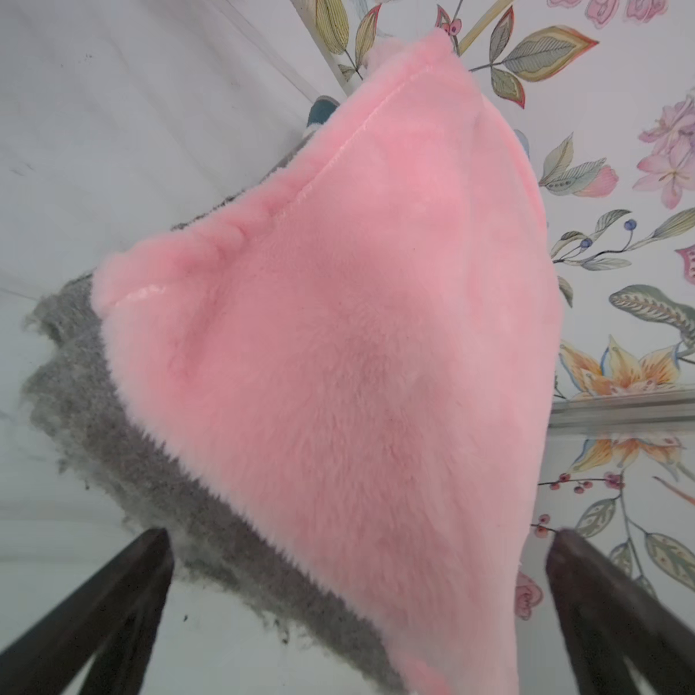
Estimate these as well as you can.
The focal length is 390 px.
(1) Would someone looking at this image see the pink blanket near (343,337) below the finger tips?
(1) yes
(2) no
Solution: 2
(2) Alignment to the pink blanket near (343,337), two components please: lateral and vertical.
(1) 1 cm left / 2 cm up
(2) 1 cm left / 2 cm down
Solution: 1
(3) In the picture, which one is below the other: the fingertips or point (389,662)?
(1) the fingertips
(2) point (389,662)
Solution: 2
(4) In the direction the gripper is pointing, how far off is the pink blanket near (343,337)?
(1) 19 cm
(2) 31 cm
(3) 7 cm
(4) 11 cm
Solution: 3
